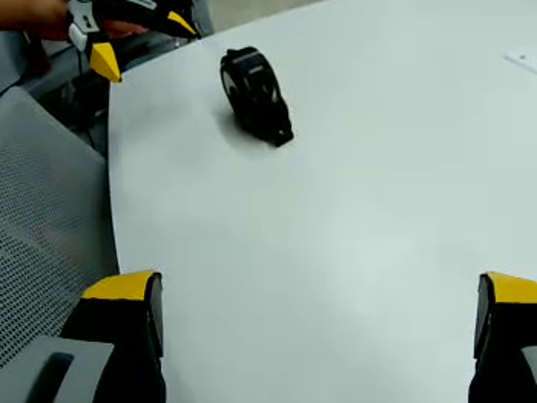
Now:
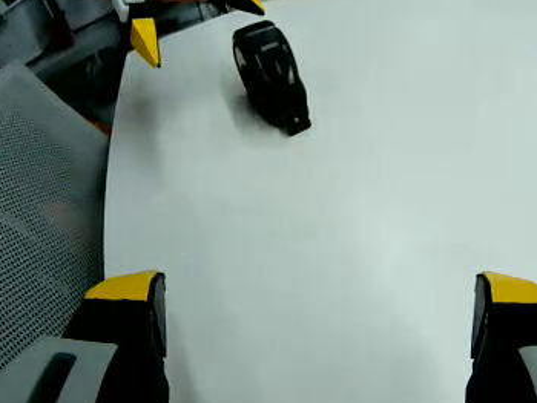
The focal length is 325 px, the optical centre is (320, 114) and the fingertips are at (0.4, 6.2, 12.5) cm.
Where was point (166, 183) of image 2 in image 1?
[165, 197]
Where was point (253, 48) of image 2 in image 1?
[242, 72]
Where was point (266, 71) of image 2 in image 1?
[254, 92]
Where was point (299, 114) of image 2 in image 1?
[283, 127]
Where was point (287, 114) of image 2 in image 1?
[272, 128]
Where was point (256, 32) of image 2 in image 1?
[242, 58]
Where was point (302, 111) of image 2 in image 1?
[285, 125]
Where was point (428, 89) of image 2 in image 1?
[397, 100]
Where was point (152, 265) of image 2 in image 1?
[150, 266]
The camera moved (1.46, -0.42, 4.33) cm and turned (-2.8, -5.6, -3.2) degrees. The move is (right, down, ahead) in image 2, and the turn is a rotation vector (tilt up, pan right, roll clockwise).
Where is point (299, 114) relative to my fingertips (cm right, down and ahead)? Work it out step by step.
In image 1: (283, 127)
Lens distortion: small
With the camera's turn undone = (283, 127) rotated by (2.8, 5.6, 3.2) degrees = (315, 110)
Disparity in x = 315 - 299 = 16 px
Pixels from centre = 315 - 320 = -5 px
Depth = (focal length × move right - pixels from centre × move ahead) / disparity = (325 × 1.46 - (-5) × 4.33) / 16 = (474.5 - (-21.65)) / 16 = 496.15 / 16 = 31.0 cm
Right of the camera = (x - centre x) × depth / focal length = (299 - 320) × 31.0 / 325 = -2.0 cm
Down from the camera = (y - centre y) × depth / focal length = (114 - 114) × 31.0 / 325 = 0.0 cm
From the fingertips = (right, down, depth) - fingertips = (-2.0, 0.0, 31.0) - (0.4, 6.2, 12.5) = (-2.4, -6.2, 18.5) cm
Between the fingers? no
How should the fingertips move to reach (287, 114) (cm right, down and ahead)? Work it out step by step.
In image 1: (272, 128)
Lens distortion: small
With the camera's turn undone = (272, 128) rotated by (2.8, 5.6, 3.2) degrees = (304, 110)
Disparity in x = 304 - 287 = 17 px
Pixels from centre = 304 - 320 = -16 px
Depth = (focal length × move right - pixels from centre × move ahead) / disparity = (325 × 1.46 - (-16) × 4.33) / 17 = (474.5 - (-69.28)) / 17 = 543.78 / 17 = 32.0 cm
Right of the camera = (x - centre x) × depth / focal length = (287 - 320) × 32.0 / 325 = -3.2 cm
Down from the camera = (y - centre y) × depth / focal length = (114 - 114) × 32.0 / 325 = 0.0 cm
From the fingertips = (right, down, depth) - fingertips = (-3.2, 0.0, 32.0) - (0.4, 6.2, 12.5) = (-3.6, -6.2, 19.5) cm
Between the fingers? no
